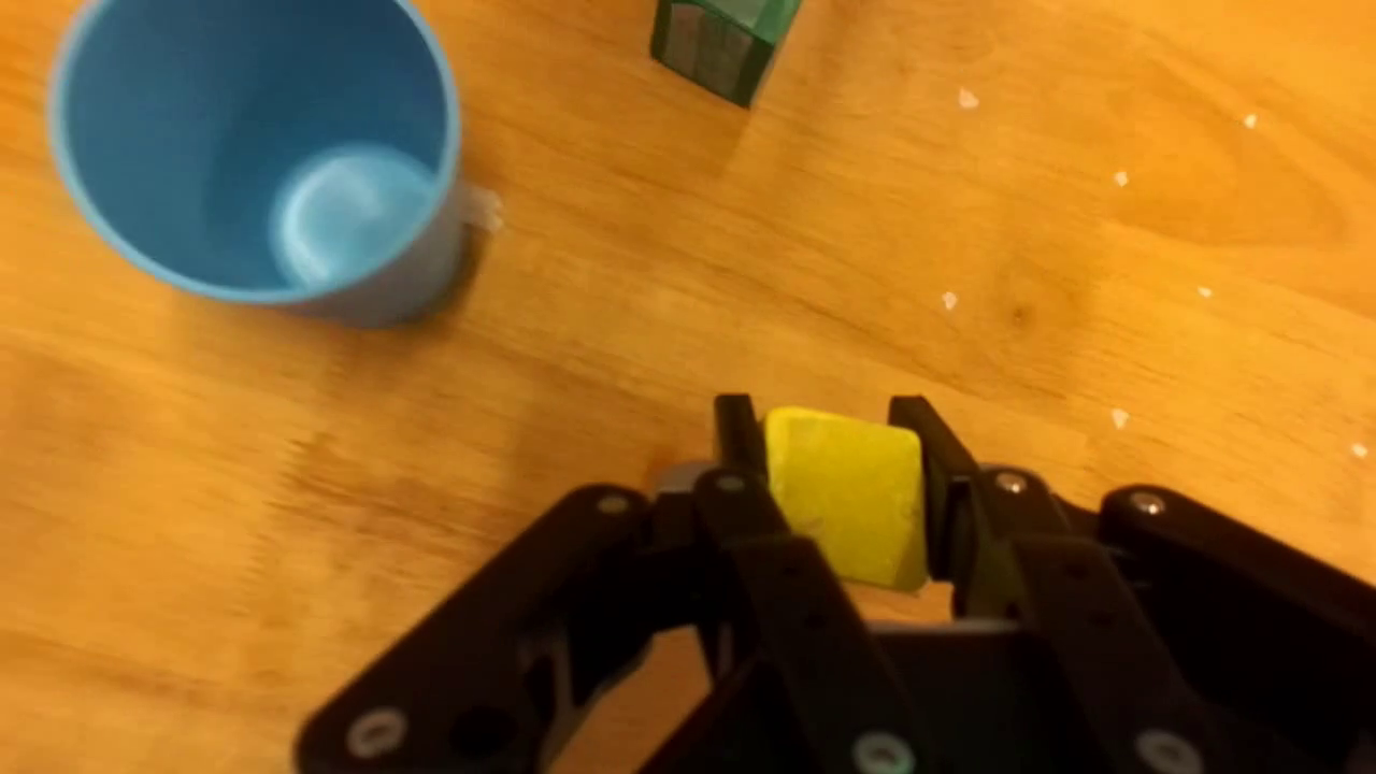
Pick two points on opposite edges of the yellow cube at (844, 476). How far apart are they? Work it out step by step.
Real size ≈ 3.0 cm
Edges: (841, 415), (850, 580)
Apparent size = sqrt((850 - 841)^2 + (580 - 415)^2) = 165 px
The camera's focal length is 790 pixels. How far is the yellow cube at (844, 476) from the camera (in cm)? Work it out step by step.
Distance from the camera = focal length * real size / apparent size = 790 * 3.0 / 165 = 14.4 cm
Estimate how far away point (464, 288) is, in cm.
25.4
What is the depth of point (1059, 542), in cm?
10.4
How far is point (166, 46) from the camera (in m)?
0.179
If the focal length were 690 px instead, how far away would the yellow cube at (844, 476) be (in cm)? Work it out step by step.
Distance from the camera = focal length * real size / apparent size = 690 * 3.0 / 165 = 12.5 cm
